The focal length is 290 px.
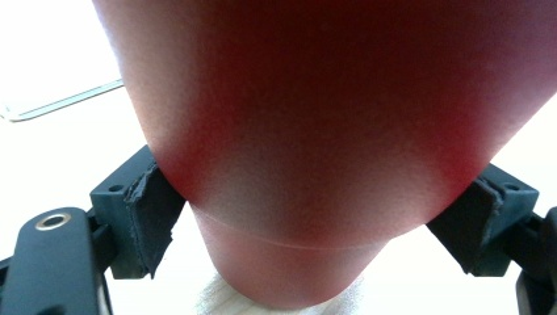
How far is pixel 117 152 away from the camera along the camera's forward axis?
0.569 ft

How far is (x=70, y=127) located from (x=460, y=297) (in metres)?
0.24

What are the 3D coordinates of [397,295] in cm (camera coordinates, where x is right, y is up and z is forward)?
(5.3, -6.2, 12.8)

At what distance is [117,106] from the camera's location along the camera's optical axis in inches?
7.94

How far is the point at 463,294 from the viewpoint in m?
0.13

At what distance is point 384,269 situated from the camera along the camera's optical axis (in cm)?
13.5

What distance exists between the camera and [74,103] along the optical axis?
7.78 inches

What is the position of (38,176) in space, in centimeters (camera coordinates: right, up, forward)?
(-13.5, -1.1, 15.9)

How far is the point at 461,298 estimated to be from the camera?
5.04 inches

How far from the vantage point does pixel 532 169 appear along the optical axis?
0.642 ft

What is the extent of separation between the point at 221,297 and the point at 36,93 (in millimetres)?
196

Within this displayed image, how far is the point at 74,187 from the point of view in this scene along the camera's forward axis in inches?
6.15

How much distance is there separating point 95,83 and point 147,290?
0.546 feet

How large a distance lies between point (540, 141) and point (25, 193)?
1.132 ft

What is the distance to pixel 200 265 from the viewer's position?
132 millimetres

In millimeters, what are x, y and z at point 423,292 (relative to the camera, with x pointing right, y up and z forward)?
(66, -61, 129)
